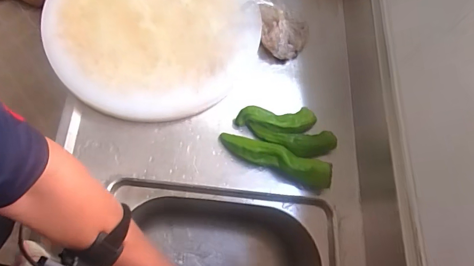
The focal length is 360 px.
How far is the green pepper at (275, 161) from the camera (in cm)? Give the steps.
Edge pixels: (219, 139), (331, 179)
Real span ≈ 19.9 cm
Span in the image = √((331 − 219)² + (179 − 139)²) = 119 px
Depth = focal length × real span / span in the image = 360 × 19.9 / 119 = 60.2 cm
